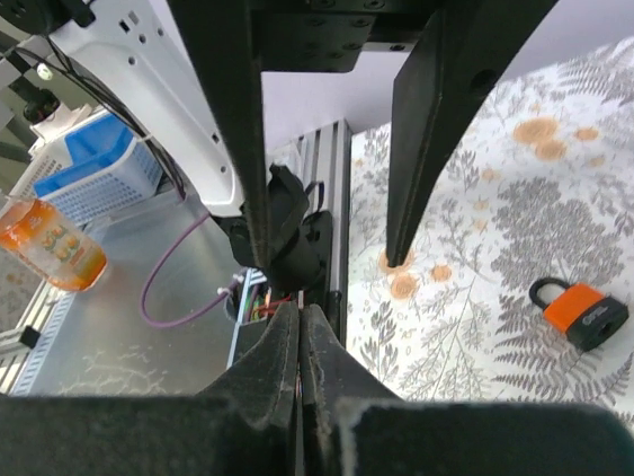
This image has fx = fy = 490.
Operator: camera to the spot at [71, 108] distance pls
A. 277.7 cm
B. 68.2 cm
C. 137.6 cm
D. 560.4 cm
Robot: C
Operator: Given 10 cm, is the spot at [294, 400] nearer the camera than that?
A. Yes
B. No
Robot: A
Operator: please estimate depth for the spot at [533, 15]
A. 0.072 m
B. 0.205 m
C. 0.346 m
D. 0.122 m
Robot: D
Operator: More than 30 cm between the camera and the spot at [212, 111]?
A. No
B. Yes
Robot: A
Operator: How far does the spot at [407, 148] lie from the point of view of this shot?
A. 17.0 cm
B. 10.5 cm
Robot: A
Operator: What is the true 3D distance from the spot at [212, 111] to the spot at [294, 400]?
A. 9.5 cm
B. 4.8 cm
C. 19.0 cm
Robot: A
